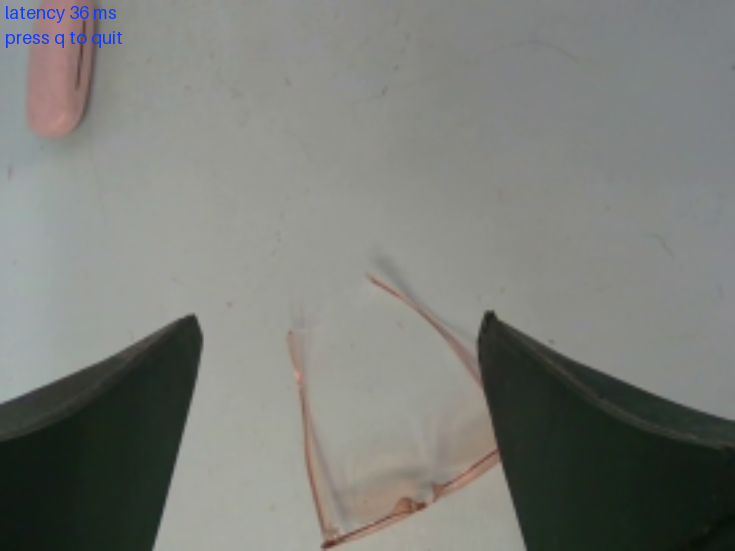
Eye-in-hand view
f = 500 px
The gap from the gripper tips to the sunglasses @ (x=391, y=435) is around 0.226 m.
